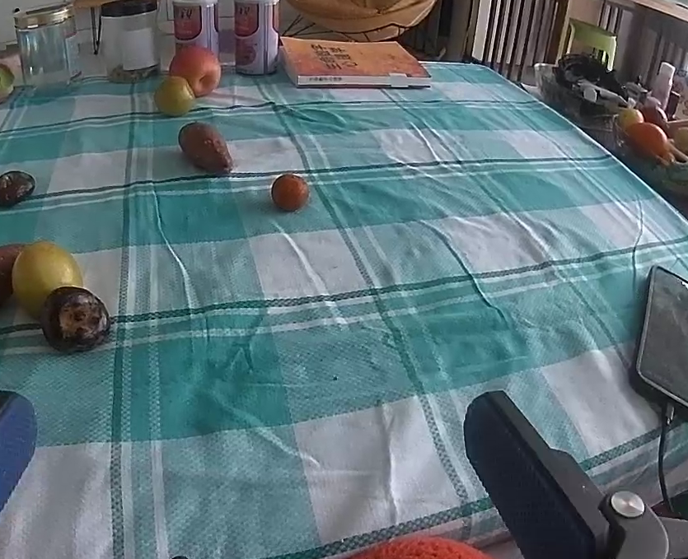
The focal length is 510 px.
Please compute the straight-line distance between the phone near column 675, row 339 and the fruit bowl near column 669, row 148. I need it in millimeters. 529 mm.
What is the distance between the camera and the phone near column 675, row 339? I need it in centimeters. 34.6 cm.
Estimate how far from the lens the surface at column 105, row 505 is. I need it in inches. 8.5 in.
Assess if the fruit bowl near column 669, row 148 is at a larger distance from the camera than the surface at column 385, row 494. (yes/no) Yes.
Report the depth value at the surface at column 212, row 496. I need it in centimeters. 23.4 cm.
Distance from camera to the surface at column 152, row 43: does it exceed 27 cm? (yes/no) Yes.
